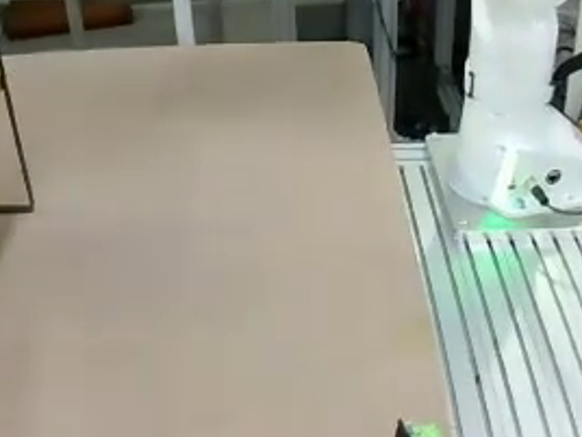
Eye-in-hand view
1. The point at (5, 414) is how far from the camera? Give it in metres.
0.583 m from the camera.
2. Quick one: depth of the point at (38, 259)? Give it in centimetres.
Maybe 74.0 cm.
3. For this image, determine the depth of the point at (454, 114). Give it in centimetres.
Close to 244.5 cm.
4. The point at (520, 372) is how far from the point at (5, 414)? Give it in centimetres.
About 52.0 cm, straight-line.
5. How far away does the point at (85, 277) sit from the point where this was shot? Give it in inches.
I'd estimate 28.4 in.
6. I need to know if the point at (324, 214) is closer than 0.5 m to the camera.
No
